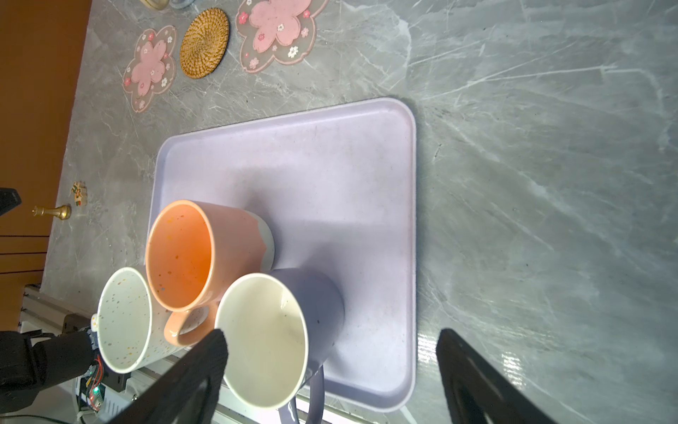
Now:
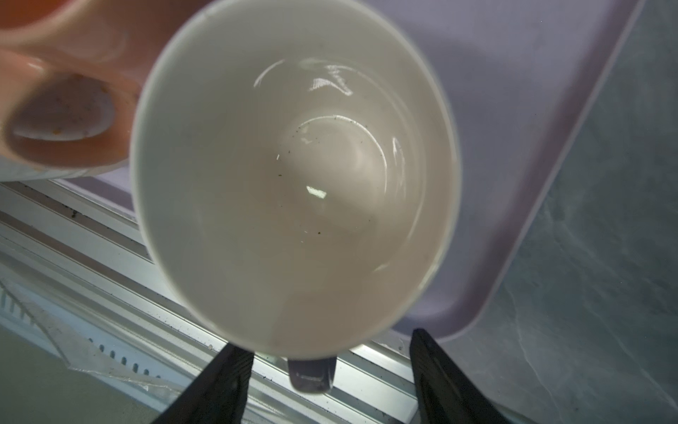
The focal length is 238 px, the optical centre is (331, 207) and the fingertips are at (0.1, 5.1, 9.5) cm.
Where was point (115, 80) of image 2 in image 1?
[209, 303]
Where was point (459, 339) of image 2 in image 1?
[395, 411]
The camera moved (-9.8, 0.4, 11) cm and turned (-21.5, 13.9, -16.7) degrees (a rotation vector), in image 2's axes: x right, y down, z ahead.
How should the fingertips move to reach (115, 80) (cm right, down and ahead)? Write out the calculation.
Match in image 1: (209, 303)
Lens distortion: small, but non-square pixels can throw off triangulation
Estimated depth ~ 8.2 cm
Right of the camera ~ -7.5 cm
Down from the camera ~ -4.1 cm
From the fingertips = (right, down, depth) - fingertips = (-7.5, -4.1, 8.2) - (0.1, 5.1, 9.5) = (-7.6, -9.2, -1.3) cm
Between the fingers? no
